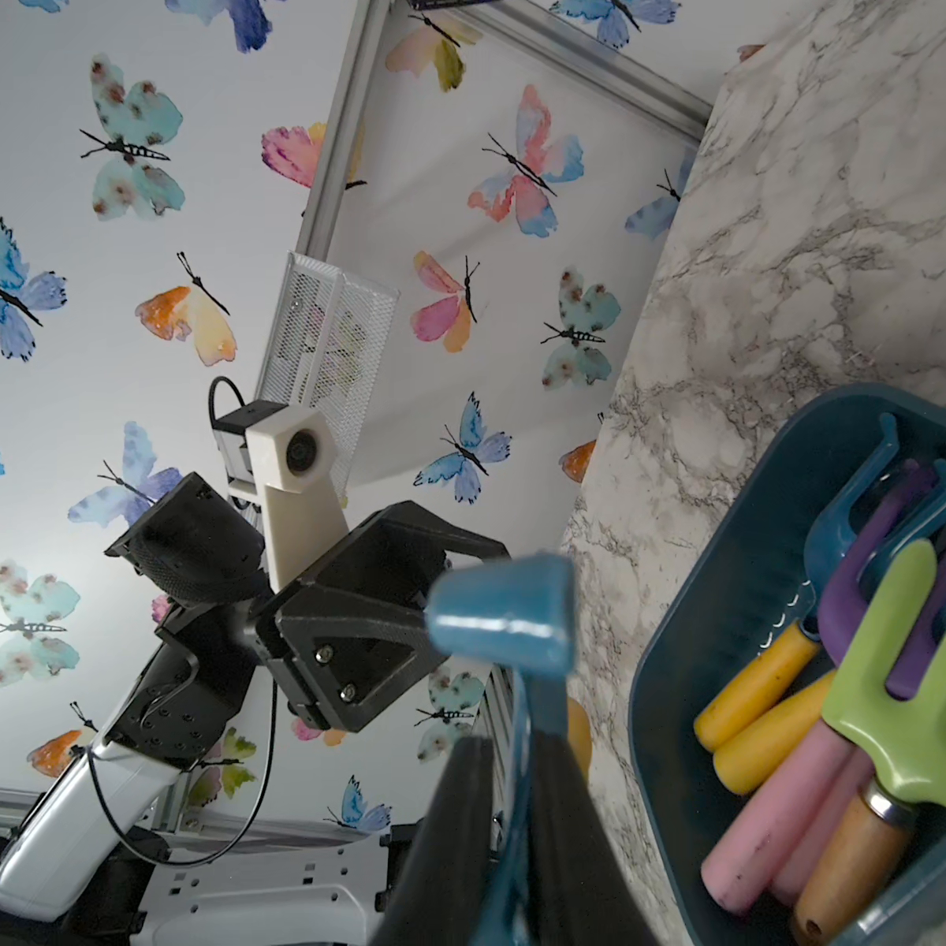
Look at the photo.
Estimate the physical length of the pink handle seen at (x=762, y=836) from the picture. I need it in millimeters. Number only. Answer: 98
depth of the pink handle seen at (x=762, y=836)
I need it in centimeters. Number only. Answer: 25.2
